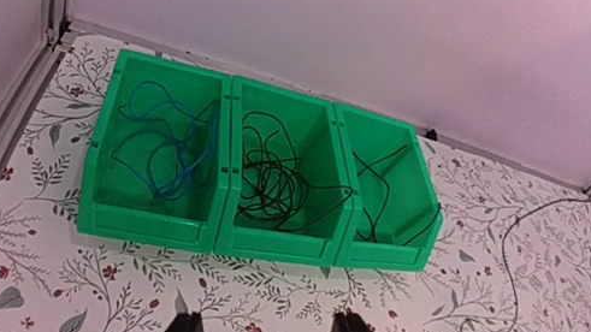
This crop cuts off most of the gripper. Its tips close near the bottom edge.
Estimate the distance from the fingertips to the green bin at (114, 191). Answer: roughly 31.8 centimetres
